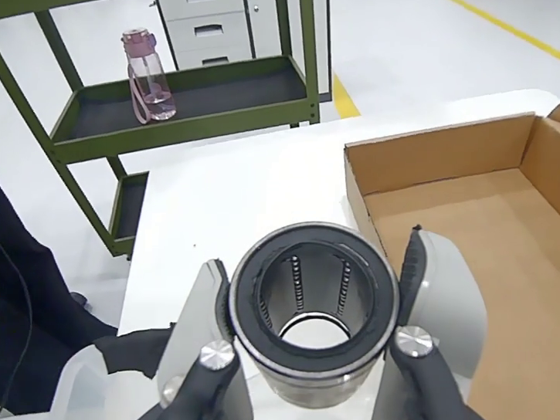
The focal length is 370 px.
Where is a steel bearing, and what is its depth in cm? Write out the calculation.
Location: (313, 374)
Edges: (250, 354), (386, 264)
Size in pixels = sqrt((386 - 250)^2 + (354 - 264)^2) = 163 px
Real size: about 4.6 cm
Depth = focal length * real size / size in pixels = 370 * 4.6 / 163 = 10.4 cm
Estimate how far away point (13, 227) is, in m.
0.64
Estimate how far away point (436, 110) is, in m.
0.52
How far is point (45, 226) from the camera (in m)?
1.35
